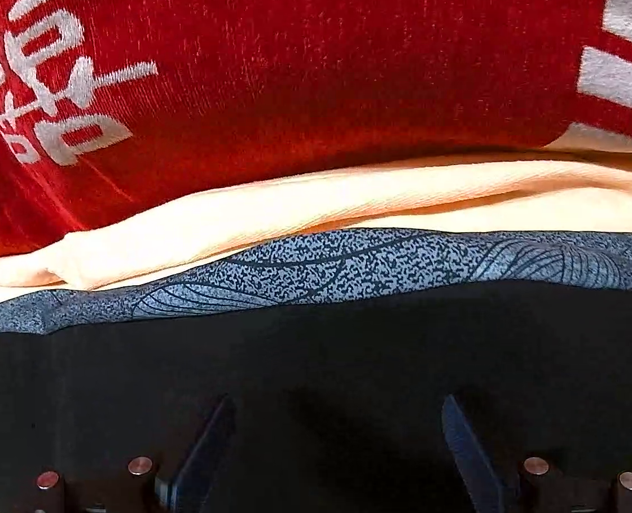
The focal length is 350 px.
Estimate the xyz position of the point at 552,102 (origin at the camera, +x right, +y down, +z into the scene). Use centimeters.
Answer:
(10.7, -7.7, 12.4)

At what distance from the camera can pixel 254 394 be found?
0.15 meters

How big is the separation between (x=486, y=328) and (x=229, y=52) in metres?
0.16

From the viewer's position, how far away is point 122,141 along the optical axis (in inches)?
6.11

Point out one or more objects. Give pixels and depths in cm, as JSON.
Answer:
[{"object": "red blanket", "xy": [308, 32], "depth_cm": 11.2}, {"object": "black pants", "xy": [337, 370], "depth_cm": 14.5}, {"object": "peach cloth", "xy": [393, 201], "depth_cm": 16.4}]

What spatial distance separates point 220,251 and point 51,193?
0.14m

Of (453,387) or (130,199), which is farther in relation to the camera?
(130,199)

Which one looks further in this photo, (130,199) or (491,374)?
(130,199)

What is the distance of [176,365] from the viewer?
16.5cm

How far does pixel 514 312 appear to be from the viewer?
138mm

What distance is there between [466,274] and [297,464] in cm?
11.5

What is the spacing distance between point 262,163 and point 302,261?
0.186 ft

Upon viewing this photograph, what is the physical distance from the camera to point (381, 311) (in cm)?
15.1

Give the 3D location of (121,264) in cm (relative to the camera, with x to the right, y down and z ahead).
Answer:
(-12.2, 0.2, 19.4)

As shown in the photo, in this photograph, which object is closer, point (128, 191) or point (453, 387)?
point (453, 387)

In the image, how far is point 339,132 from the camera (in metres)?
0.16

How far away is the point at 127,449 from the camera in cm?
15.2

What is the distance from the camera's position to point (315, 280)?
16.2cm
